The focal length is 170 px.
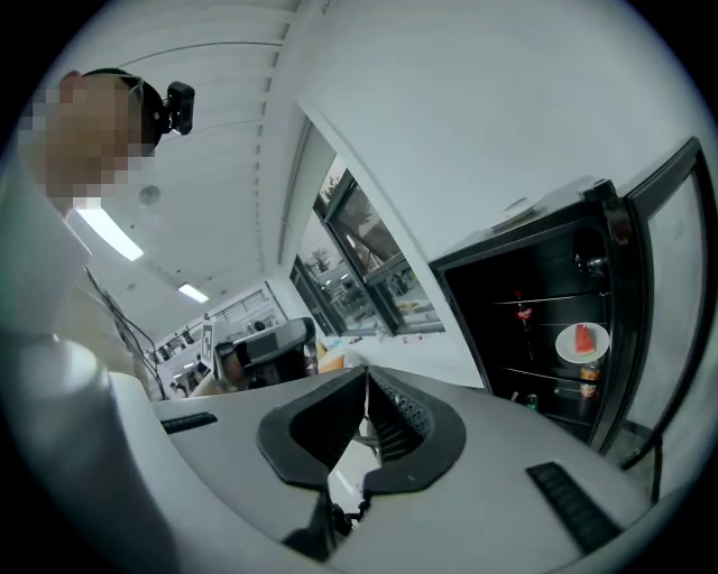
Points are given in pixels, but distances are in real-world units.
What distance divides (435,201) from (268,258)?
391.2cm

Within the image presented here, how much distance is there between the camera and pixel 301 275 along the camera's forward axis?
3.095m

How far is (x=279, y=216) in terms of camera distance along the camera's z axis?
2.311m

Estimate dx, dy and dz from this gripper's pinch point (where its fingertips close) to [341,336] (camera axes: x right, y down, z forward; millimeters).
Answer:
(-477, 913, 2982)

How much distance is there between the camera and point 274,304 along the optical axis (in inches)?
175.84

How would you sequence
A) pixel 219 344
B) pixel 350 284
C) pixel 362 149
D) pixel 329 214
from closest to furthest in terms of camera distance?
pixel 219 344
pixel 362 149
pixel 329 214
pixel 350 284

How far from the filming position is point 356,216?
1.545 m

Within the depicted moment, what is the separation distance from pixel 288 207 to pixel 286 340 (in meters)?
2.512

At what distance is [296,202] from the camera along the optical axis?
6.305 feet

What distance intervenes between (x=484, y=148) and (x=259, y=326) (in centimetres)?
78.4

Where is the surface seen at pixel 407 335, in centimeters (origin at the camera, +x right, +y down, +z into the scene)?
(39.8, 49.8, 161.8)

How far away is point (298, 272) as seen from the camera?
3.116 metres

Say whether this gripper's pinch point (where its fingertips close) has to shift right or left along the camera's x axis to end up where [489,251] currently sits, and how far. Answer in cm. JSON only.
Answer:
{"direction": "right", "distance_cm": 22.1}

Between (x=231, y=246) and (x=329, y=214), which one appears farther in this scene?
(x=231, y=246)

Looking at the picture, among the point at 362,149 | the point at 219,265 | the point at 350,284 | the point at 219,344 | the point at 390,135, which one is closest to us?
the point at 219,344

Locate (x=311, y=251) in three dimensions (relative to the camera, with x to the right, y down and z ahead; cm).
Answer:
(-85.4, -51.5, 248.5)

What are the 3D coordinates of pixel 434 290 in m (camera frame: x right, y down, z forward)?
(0.352, 0.028, 0.855)

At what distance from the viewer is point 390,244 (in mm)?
1437

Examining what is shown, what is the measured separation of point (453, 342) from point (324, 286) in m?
2.350

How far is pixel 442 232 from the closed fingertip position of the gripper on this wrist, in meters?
0.742

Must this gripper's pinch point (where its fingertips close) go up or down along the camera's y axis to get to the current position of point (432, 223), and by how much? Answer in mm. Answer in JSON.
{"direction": "up", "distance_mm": 332}

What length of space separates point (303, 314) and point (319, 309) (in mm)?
757

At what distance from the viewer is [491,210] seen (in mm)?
497

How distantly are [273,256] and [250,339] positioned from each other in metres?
3.914

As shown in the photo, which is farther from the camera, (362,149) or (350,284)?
(350,284)

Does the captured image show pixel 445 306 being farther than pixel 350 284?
No

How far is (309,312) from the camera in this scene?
3.872 meters
